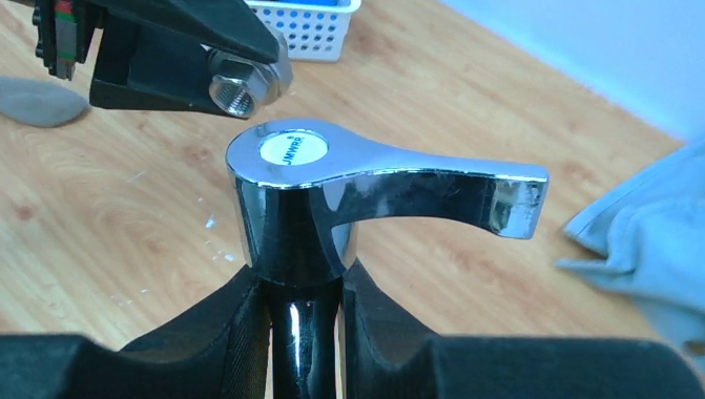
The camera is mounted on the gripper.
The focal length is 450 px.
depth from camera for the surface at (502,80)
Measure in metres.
Looks like 0.604 metres.

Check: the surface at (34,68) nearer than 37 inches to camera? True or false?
true

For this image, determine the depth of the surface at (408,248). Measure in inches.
Estimated at 17.7 inches.

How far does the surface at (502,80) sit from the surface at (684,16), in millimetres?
I get 198 millimetres.

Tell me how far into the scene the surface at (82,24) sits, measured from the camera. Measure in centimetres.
17.7 centimetres, roughly.

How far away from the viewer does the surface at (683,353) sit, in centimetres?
That's 43.6 centimetres.

